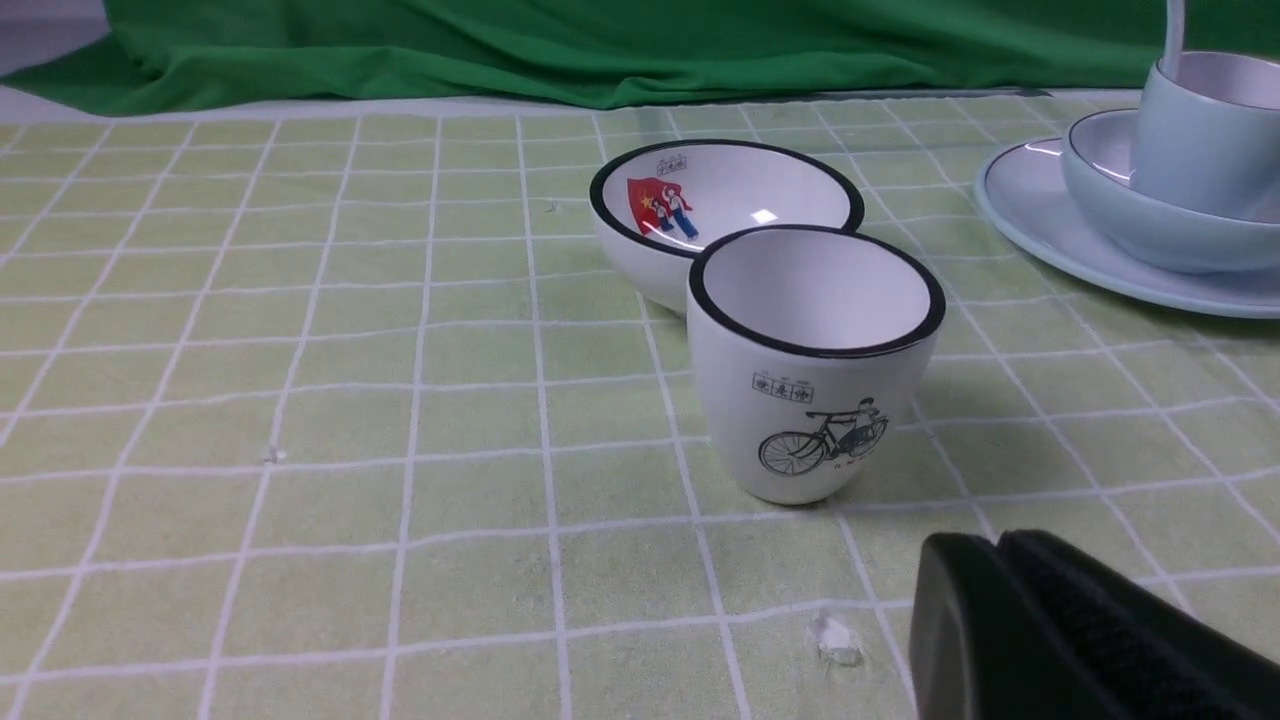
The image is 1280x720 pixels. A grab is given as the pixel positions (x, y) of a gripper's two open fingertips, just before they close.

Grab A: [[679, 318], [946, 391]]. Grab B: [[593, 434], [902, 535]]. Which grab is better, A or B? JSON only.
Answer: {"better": "A", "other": "misses"}

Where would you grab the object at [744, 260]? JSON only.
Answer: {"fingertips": [[665, 341], [945, 385]]}

